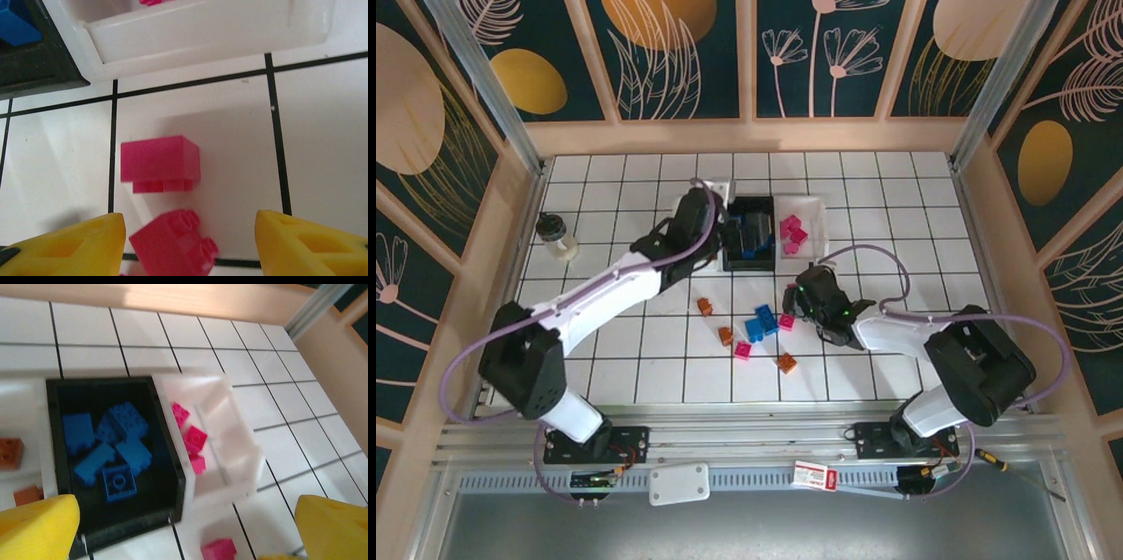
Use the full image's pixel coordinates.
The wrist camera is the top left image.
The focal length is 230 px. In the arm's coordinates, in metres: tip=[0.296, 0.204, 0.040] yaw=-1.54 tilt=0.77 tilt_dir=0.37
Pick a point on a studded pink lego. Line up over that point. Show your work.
Studded pink lego: pixel (172, 241)
Spot straight below the gripper: (197, 221)
Gap right in the picture: about -0.006 m
Gap up in the picture: about -0.007 m
Picture right, in the arm's axes = (cos(yaw), sin(yaw)) = (cos(-1.54), sin(-1.54)) = (0.031, -1.000)
Picture up, in the arm's axes = (-sin(yaw), cos(yaw)) = (1.000, 0.031)
Move = gap right * picture right + gap up * picture up = -0.006 * (0.031, -1.000) + (-0.007) * (1.000, 0.031) = (-0.007, 0.006) m
Goal = tip + move = (0.296, 0.204) + (-0.007, 0.006) = (0.289, 0.210) m
Distance to move = sqrt((-0.007)^2 + 0.006^2) = 0.009 m
Lined up already (within 0.02 m)? 0.009 < 0.02, so yes
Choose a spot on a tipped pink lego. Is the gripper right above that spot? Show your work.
Tipped pink lego: pixel (161, 164)
Spot straight below the gripper: (197, 221)
Gap right in the picture: about -0.011 m
Gap up in the picture: about 0.025 m
Picture right, in the arm's axes = (cos(yaw), sin(yaw)) = (cos(-1.54), sin(-1.54)) = (0.031, -1.000)
Picture up, in the arm's axes = (-sin(yaw), cos(yaw)) = (1.000, 0.031)
Move = gap right * picture right + gap up * picture up = -0.011 * (0.031, -1.000) + 0.025 * (1.000, 0.031) = (0.025, 0.012) m
Goal = tip + move = (0.296, 0.204) + (0.025, 0.012) = (0.321, 0.216) m
Distance to move = sqrt(0.025^2 + 0.012^2) = 0.028 m
Lined up (within 0.02 m)? 0.028 >= 0.02, so no
